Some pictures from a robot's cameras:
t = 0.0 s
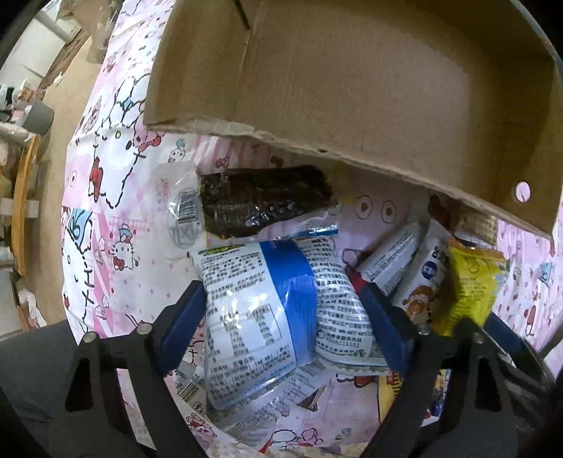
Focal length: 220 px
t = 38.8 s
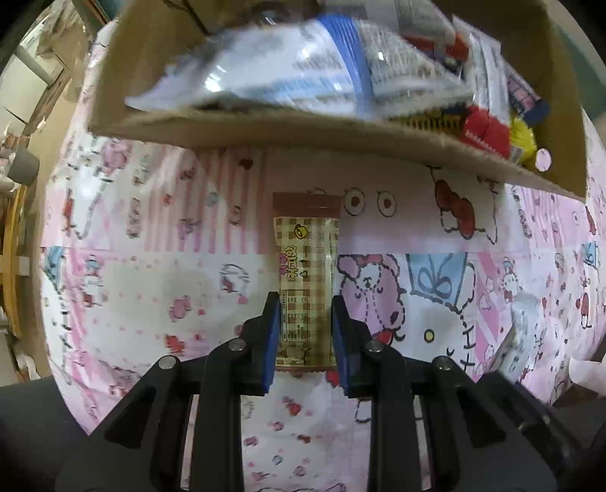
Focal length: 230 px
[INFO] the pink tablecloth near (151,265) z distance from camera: 12.4 centimeters
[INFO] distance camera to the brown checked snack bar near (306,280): 11.5 centimeters
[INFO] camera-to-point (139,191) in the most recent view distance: 13.3 centimeters
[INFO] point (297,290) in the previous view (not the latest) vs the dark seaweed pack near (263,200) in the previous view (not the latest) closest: point (297,290) in the previous view (not the latest)
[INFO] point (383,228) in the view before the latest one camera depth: 15.8 centimeters
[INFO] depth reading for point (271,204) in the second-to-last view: 14.8 centimeters
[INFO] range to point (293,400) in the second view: 12.0 centimeters
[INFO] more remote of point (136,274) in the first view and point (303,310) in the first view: point (136,274) in the first view
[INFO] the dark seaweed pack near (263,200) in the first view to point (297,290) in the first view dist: 7.6 centimeters
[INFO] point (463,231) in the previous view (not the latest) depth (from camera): 15.3 centimeters
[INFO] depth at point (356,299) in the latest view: 13.4 centimeters
